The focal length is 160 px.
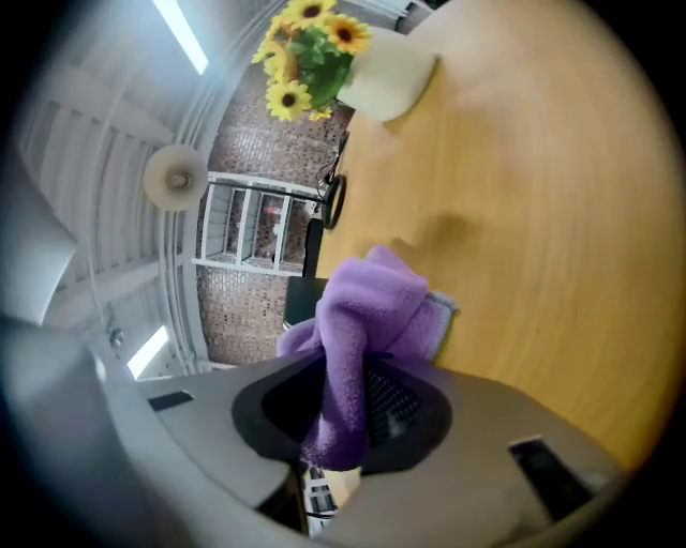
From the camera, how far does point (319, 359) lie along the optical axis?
88 millimetres

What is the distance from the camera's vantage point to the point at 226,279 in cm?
219.0

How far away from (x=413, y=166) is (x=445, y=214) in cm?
6.6

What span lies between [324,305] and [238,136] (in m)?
2.899

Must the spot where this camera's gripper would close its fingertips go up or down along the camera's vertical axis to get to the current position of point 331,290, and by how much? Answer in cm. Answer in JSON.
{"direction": "up", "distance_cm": 3.9}

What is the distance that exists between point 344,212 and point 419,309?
0.260m

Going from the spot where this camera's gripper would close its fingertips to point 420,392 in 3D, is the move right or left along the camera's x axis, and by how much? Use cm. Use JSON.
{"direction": "right", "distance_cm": 4.0}

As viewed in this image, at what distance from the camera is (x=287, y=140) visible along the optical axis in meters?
1.866

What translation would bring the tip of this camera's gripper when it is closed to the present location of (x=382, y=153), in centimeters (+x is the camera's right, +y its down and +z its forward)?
(5.7, -20.7, 7.6)

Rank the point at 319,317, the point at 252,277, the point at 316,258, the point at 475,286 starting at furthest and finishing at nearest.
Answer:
the point at 252,277 > the point at 316,258 > the point at 319,317 > the point at 475,286

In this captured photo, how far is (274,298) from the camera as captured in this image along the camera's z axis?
2.460 m

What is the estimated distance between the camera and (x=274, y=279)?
2.390m

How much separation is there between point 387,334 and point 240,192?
2592mm

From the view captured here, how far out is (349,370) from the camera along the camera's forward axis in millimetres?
88

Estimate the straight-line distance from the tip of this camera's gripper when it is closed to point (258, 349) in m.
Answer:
3.271

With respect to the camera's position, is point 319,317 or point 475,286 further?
point 319,317

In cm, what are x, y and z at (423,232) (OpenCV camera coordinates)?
(5.7, -2.7, 10.7)

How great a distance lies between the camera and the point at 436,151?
96 millimetres

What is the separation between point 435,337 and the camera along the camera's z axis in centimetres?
9.8

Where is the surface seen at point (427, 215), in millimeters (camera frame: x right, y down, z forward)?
(60, -39, 105)

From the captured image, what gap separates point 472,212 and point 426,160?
6.7 cm

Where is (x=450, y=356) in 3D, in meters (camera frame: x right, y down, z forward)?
(0.058, 0.047, 0.073)

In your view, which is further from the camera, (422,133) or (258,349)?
(258,349)

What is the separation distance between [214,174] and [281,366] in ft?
6.780

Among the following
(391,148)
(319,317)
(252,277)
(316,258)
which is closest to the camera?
(319,317)

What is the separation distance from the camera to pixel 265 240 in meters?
2.177

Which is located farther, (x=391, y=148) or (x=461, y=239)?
(x=391, y=148)
